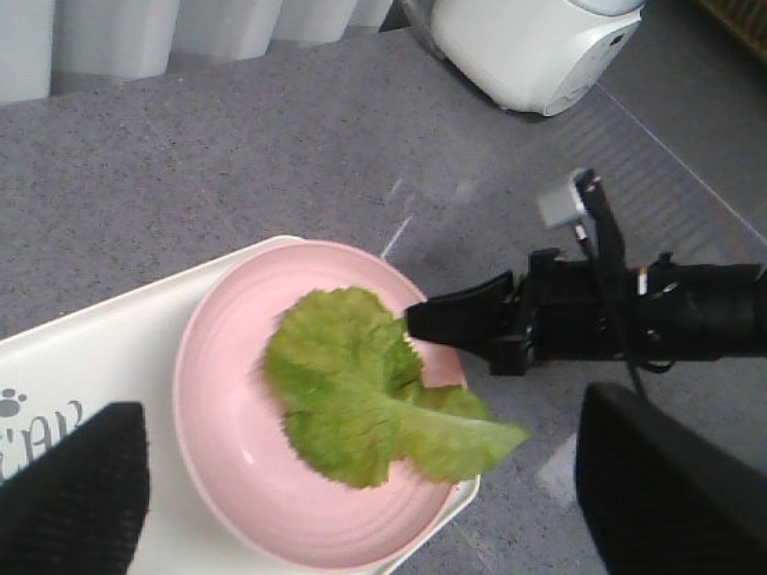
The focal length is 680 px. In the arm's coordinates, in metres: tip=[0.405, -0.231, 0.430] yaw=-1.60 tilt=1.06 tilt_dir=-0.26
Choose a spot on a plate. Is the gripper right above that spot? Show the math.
Plate: at (317, 523)
Going straight down, the gripper lands: below the picture
Offset right in the picture ≈ 0.099 m
Offset up in the picture ≈ 0.070 m
Picture right, in the arm's axes = (cos(yaw), sin(yaw)) = (cos(-1.60), sin(-1.60)) = (-0.029, -1.000)
Picture up, in the arm's axes = (-sin(yaw), cos(yaw)) = (1.000, -0.029)
Move = offset right × picture right + offset up × picture up = 0.099 × (-0.029, -1.000) + 0.070 × (1.000, -0.029) = (0.067, -0.101) m
Goal = tip + move = (0.405, -0.231) + (0.067, -0.101) = (0.472, -0.332) m
Length of the move = √(0.067² + (-0.101)²) = 0.121 m
Lined up (within 0.02 m)? 0.121 ≥ 0.02, so no
